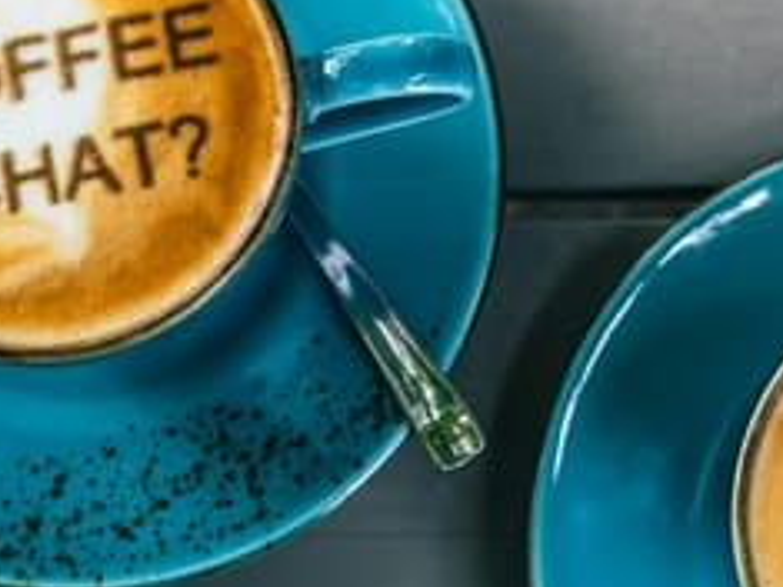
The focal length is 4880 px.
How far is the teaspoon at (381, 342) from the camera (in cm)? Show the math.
Opposite edges: (291, 195), (470, 463)
True size across the view ≈ 5.9 cm
Apparent size = √((470 - 291)² + (463 - 195)²) = 322 px
Depth = focal length · true size / apparent size = 4880 · 5.9 / 322 = 89.4 cm
